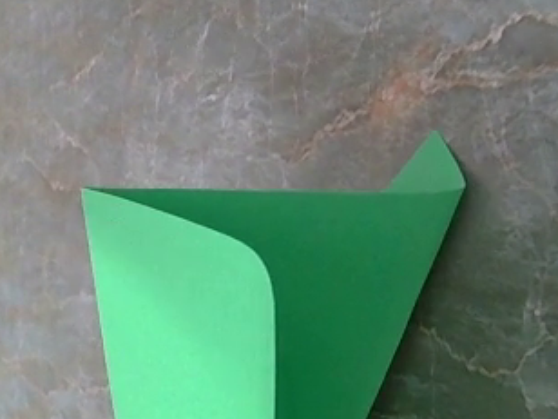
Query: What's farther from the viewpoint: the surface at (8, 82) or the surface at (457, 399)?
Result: The surface at (8, 82)
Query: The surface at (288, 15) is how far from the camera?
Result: 0.175 metres
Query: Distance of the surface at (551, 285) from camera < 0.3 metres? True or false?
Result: True
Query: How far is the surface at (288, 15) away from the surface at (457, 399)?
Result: 0.099 metres
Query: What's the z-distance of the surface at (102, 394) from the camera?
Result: 0.259 metres
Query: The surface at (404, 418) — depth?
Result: 0.138 metres
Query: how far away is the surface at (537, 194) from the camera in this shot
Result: 0.117 metres
